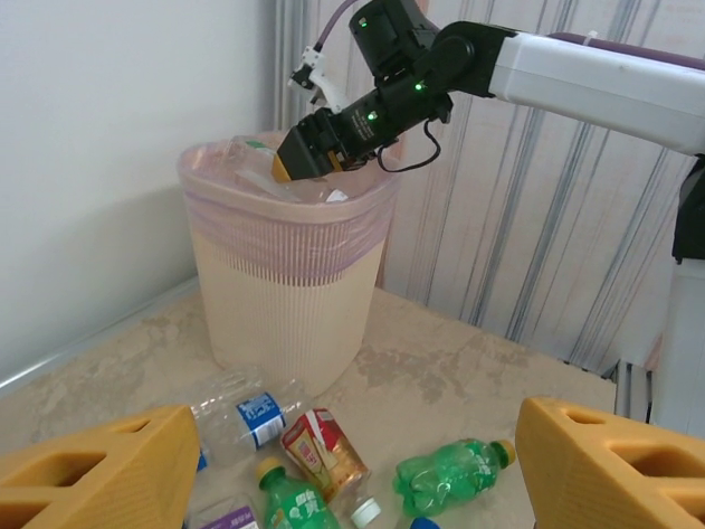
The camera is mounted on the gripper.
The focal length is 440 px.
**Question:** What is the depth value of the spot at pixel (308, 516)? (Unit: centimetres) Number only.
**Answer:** 40.8

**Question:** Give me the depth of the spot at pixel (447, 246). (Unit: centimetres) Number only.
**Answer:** 83.8

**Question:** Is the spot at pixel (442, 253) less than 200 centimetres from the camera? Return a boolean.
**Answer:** True

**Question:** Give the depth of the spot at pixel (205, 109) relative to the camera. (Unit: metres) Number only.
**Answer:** 0.805

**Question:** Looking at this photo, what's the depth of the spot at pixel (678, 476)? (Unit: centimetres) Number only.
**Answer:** 6.7

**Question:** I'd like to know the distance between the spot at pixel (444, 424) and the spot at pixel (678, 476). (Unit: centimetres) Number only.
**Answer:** 56.3

